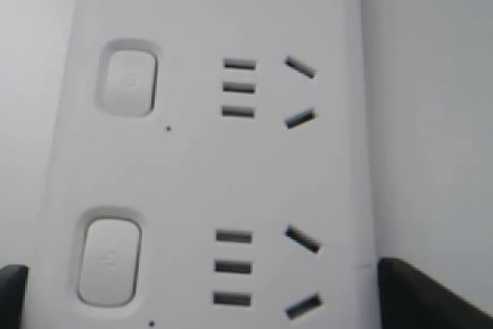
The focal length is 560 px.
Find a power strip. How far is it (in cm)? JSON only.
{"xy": [202, 301], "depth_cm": 10.5}
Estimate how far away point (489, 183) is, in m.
0.16
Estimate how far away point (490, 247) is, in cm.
15.4
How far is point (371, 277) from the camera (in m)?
0.11
